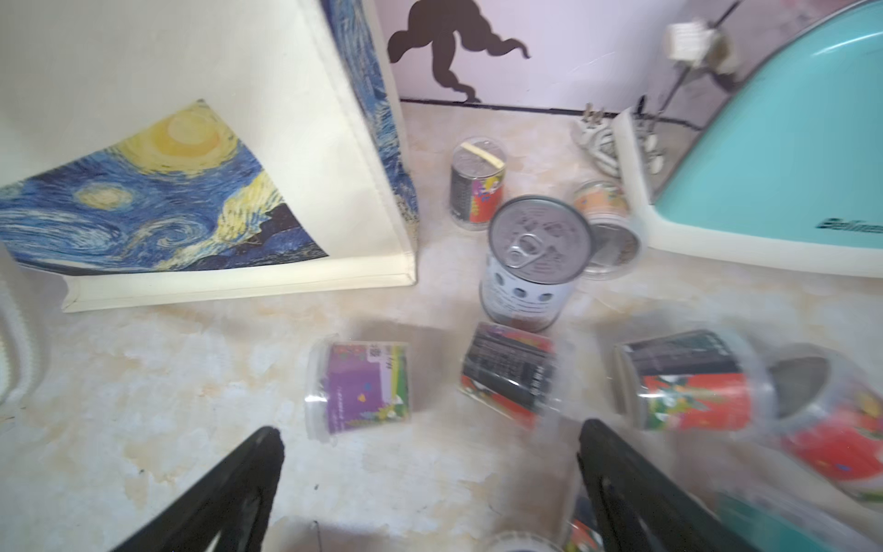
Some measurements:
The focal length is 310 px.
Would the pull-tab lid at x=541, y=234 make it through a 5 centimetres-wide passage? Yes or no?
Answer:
no
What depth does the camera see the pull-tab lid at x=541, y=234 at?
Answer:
About 228 millimetres from the camera.
